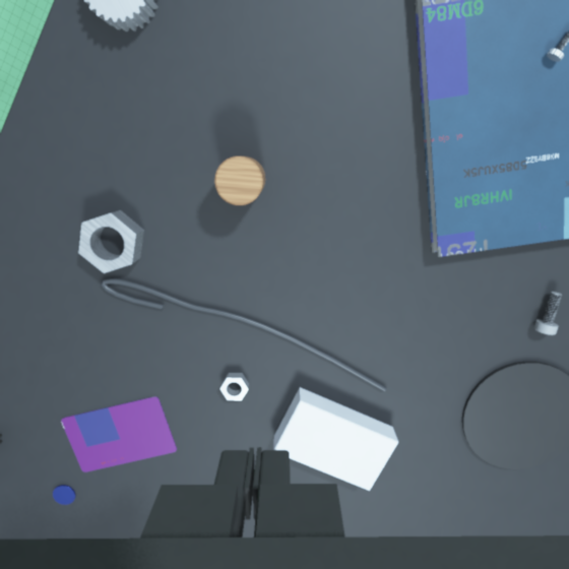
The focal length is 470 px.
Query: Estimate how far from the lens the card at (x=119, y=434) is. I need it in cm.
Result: 40 cm
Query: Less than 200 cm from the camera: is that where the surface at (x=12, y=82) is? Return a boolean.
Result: True
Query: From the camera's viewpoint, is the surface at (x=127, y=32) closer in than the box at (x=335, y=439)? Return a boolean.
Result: True
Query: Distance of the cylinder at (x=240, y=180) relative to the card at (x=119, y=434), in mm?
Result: 244 mm
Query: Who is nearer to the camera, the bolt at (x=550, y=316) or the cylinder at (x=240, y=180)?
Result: The cylinder
